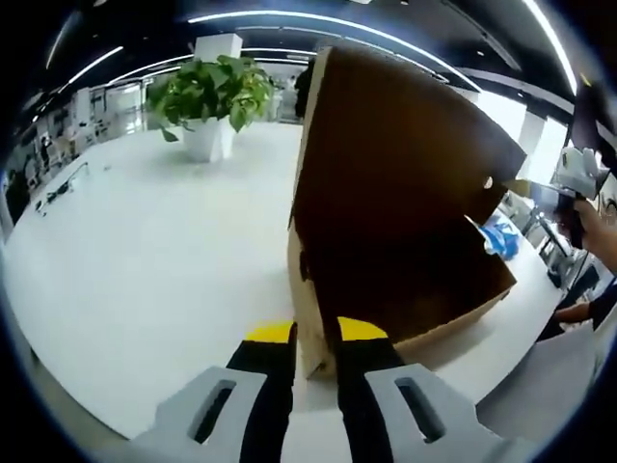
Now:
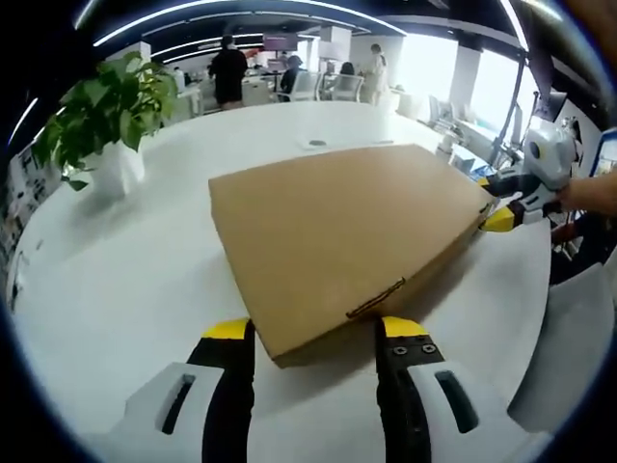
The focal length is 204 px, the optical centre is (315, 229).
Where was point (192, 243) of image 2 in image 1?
[264, 207]
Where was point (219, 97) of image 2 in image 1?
[298, 111]
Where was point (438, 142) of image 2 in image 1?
hidden
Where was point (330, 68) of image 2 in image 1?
hidden
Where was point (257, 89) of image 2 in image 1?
hidden
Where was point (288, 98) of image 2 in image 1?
hidden
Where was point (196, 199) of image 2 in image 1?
[272, 183]
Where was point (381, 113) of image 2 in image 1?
hidden
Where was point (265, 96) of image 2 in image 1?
hidden
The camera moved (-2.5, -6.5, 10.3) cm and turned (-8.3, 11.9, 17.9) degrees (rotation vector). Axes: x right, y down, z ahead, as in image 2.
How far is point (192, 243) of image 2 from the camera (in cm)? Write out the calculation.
In image 1: (264, 207)
Lens distortion: too large to triangulate
Estimated depth: about 22.1 cm
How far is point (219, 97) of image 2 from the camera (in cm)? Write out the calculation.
In image 1: (298, 111)
Lens distortion: too large to triangulate
Estimated depth: about 197.4 cm
